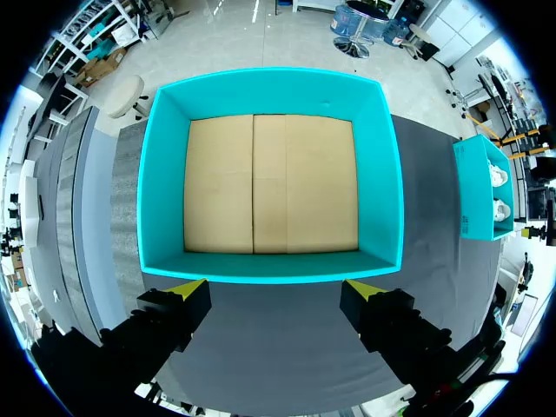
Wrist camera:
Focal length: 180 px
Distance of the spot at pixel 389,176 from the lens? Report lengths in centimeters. 22.9 centimeters
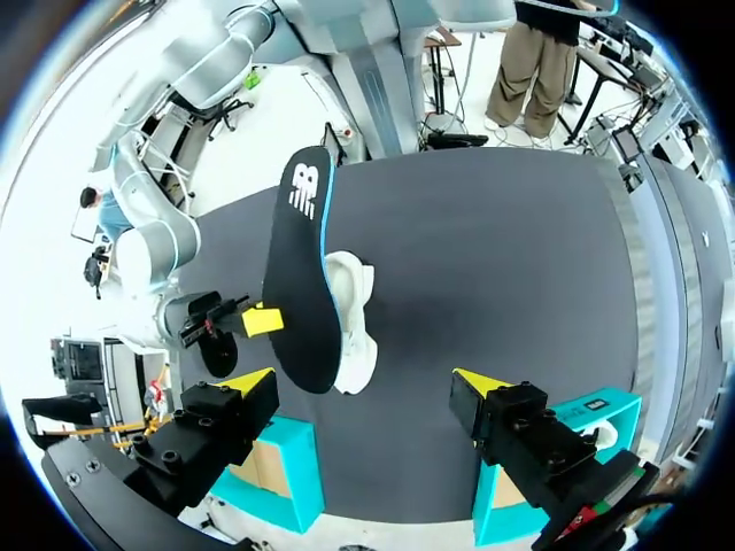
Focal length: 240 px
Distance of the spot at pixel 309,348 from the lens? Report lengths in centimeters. 23.9 centimeters
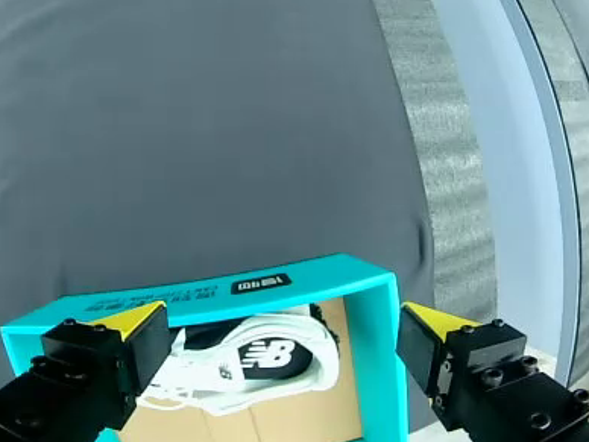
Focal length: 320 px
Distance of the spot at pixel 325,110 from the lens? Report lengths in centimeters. 38.5 centimeters
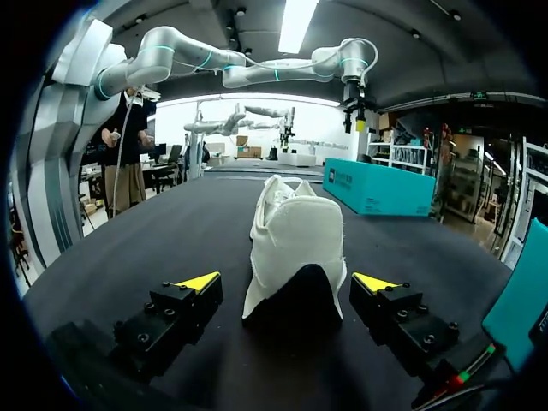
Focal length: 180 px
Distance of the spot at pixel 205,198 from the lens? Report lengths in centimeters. 51.4 centimeters
